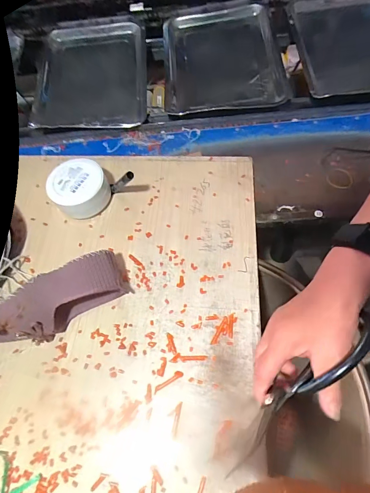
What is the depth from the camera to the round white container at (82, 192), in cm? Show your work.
Edges: (45, 189), (111, 189)
Real size parallel to the image plane ~ 12.2 cm
Size in pixels = 111 - 45 = 66 px
Focal length ~ 300 px
Distance = focal length * real size / size in pixels = 300 * 12.2 / 66 = 55.5 cm
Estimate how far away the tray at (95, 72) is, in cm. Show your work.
Edges: (37, 74), (146, 74)
Real size parallel to the image plane ~ 28.2 cm
Size in pixels = 146 - 37 = 109 px
Distance = focal length * real size / size in pixels = 300 * 28.2 / 109 = 77.6 cm
